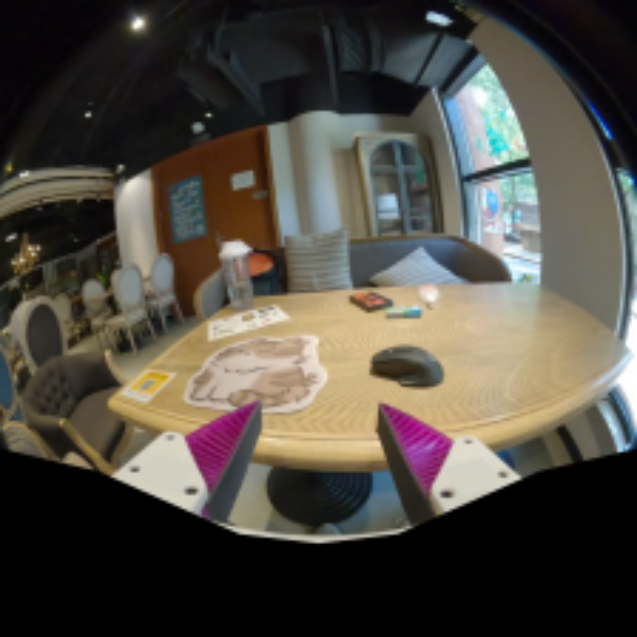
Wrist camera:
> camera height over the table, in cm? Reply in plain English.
The camera is 22.9 cm above the table.
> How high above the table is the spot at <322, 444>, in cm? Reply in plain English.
Measured up from the table, the spot at <322, 444> is at 0.0 cm.
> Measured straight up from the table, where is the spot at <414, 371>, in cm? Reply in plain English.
Relative to the table, the height of the spot at <414, 371> is 1.7 cm.
